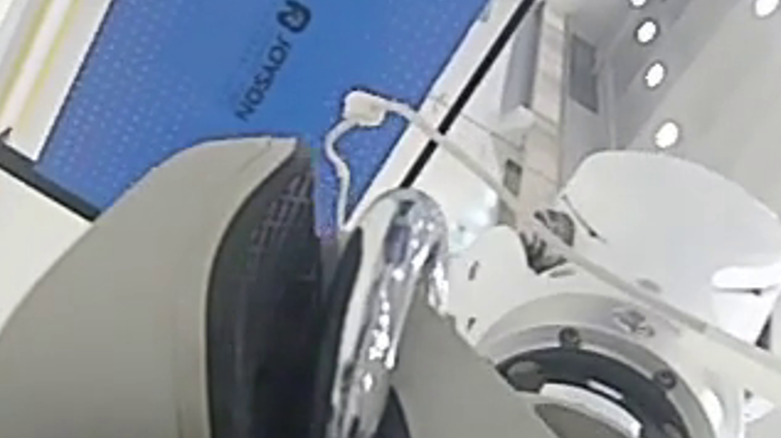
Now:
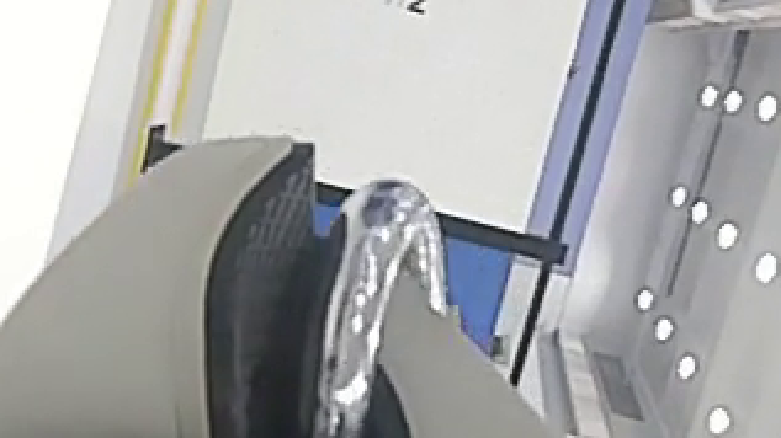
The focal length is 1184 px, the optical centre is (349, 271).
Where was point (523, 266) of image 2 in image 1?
out of view
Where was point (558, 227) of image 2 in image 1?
out of view
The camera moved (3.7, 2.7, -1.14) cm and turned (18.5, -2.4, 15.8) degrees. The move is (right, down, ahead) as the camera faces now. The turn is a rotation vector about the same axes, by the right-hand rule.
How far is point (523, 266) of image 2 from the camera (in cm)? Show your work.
Same point in image 1: out of view, so can't triangulate
Depth ≈ 352.1 cm
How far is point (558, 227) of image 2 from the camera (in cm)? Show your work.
Same point in image 1: out of view, so can't triangulate
Depth ≈ 346.9 cm
